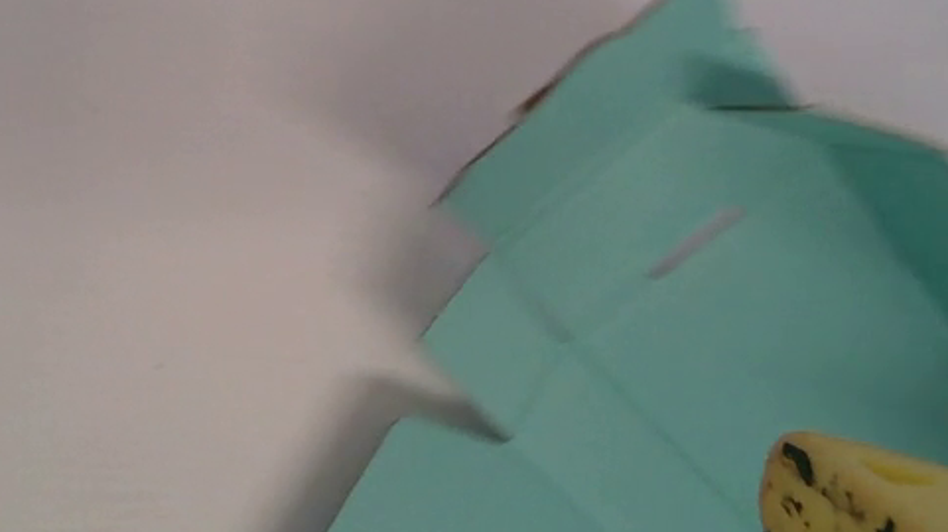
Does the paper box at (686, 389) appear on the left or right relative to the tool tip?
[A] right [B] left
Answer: A
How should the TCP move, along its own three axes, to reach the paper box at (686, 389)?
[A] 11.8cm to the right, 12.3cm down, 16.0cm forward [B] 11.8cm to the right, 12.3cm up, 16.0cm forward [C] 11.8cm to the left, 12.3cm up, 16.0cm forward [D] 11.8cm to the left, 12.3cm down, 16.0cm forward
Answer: A
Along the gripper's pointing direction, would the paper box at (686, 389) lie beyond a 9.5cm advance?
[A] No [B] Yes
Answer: B
